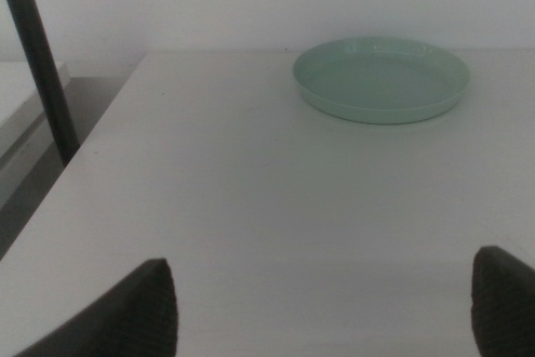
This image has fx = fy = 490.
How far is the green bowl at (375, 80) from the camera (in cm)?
51.6
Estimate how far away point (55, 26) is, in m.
0.61
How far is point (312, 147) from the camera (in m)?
0.43
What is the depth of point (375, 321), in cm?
27.7
